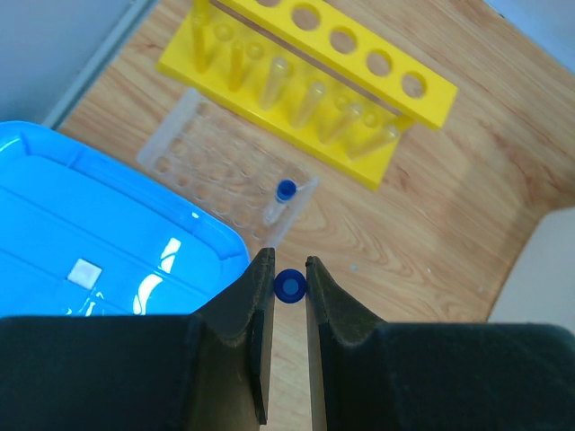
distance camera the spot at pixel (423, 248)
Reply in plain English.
The spot at pixel (423, 248) is at a depth of 359 mm.
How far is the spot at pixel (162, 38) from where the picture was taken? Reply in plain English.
The spot at pixel (162, 38) sits 318 mm from the camera.
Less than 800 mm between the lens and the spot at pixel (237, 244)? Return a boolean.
true
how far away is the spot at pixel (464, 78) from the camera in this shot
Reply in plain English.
Measured from the camera, the spot at pixel (464, 78) is 389 mm away.
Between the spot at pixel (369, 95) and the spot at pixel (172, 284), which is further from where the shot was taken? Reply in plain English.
Of the spot at pixel (172, 284) and the spot at pixel (369, 95), the one farther from the camera is the spot at pixel (369, 95).
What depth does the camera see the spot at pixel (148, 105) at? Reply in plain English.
Seen from the camera, the spot at pixel (148, 105) lies at a depth of 311 mm.
